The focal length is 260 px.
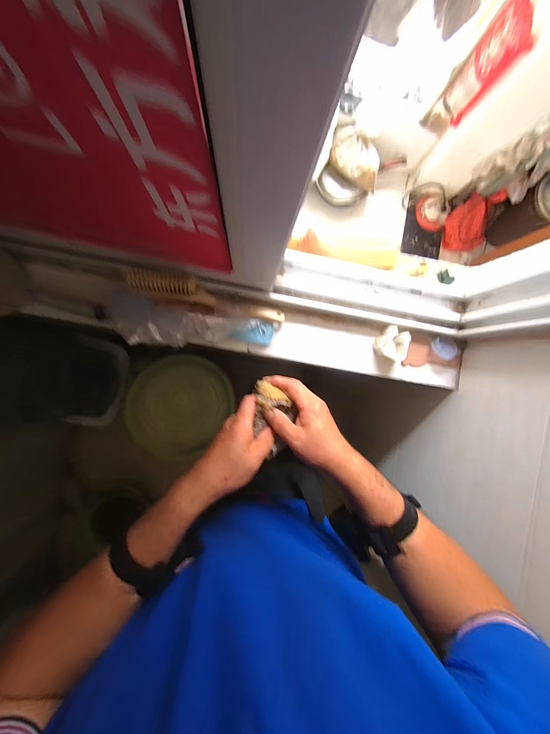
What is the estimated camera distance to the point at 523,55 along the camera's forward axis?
0.896 meters

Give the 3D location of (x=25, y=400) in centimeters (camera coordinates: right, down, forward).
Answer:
(-95.8, 12.8, 98.0)

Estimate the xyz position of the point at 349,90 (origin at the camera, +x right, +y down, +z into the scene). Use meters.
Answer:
(0.345, -1.279, 1.185)

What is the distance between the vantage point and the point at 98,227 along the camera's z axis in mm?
437

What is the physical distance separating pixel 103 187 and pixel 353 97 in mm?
1402

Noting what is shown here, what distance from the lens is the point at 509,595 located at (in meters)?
0.348

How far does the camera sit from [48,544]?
119.8 centimetres

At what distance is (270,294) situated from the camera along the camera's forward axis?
41.5cm

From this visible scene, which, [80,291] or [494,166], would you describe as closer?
[80,291]

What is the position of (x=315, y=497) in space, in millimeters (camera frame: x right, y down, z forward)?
(85, 269, 529)

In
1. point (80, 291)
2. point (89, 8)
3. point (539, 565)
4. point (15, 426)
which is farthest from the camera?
point (15, 426)

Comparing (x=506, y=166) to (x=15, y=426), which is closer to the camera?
(x=15, y=426)

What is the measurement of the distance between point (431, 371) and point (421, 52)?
1465mm

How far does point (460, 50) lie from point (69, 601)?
1.915m

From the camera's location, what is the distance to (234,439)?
32.4 centimetres

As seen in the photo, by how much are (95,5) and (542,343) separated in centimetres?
51.6

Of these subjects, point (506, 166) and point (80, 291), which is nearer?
point (80, 291)

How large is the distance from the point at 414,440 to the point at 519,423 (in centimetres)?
22.9

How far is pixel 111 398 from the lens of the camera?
105.8 centimetres

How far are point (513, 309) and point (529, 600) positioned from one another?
0.387 m

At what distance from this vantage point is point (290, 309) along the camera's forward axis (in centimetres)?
43.9

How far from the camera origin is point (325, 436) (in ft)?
1.105

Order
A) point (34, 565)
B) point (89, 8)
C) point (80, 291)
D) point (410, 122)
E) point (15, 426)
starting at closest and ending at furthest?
point (89, 8)
point (80, 291)
point (15, 426)
point (34, 565)
point (410, 122)
